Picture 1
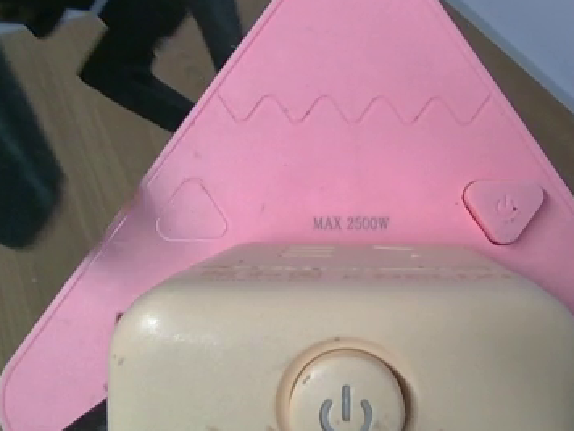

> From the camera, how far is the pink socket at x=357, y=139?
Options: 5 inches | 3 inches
5 inches
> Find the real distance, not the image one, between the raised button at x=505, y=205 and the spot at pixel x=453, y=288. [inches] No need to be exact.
2 inches
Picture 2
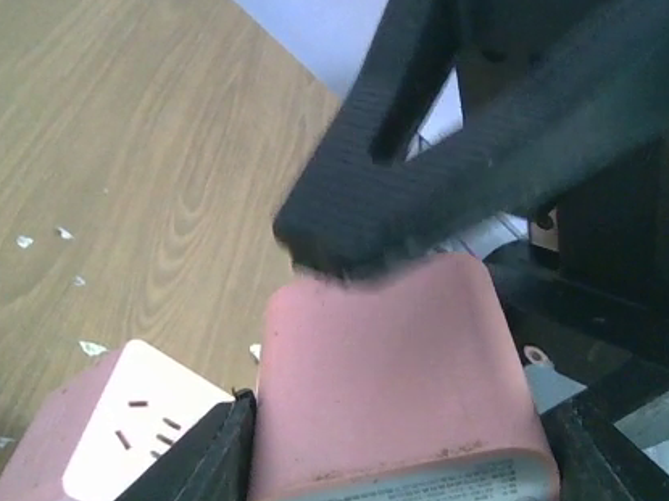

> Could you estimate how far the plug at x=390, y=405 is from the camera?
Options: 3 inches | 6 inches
3 inches
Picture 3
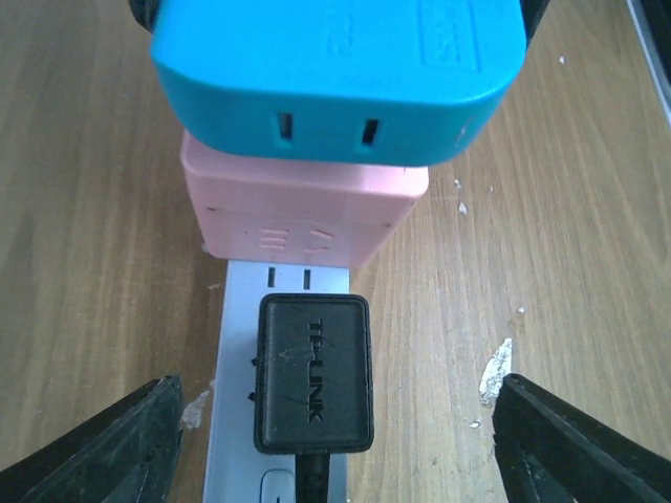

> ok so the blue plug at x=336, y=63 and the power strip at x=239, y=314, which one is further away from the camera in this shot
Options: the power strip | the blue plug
the power strip
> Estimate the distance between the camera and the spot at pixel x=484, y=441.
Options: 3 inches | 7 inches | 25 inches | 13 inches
7 inches
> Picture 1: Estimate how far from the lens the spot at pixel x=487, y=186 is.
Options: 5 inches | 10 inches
5 inches
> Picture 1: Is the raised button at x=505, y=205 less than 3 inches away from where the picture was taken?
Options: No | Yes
No
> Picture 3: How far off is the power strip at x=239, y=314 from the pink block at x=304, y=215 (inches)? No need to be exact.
2 inches
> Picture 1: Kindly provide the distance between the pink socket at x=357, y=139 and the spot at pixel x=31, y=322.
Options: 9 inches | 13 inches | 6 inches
13 inches
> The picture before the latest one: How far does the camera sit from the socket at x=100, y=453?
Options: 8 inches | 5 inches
8 inches
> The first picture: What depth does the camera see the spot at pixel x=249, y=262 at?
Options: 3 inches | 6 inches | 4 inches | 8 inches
4 inches
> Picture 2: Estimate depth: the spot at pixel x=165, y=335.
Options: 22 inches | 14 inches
14 inches
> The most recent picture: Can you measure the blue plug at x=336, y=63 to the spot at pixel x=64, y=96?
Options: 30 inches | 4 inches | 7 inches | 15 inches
7 inches
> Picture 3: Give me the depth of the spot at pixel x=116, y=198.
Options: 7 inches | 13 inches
7 inches
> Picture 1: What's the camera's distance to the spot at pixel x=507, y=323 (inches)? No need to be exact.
3 inches
